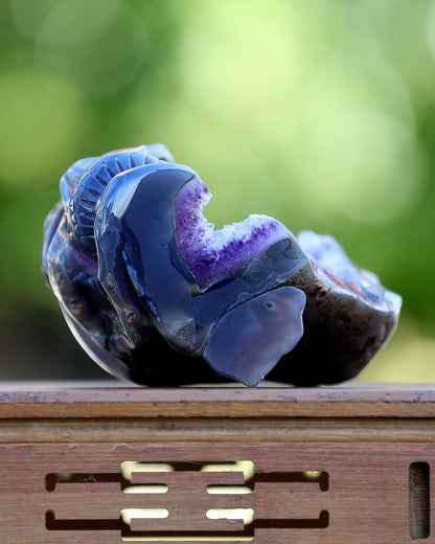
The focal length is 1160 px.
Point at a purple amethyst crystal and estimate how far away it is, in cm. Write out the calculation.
Location: (203, 282)
Opposite edges: (46, 226), (379, 345)
Size in pixels = √((379 - 46)² + (345 - 226)²) = 354 px
True size ≈ 10.8 cm
Distance from the camera = focal length · true size / size in pixels = 1160 · 10.8 / 354 = 35.4 cm
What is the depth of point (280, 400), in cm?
32.7
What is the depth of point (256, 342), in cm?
34.6
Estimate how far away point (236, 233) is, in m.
0.357
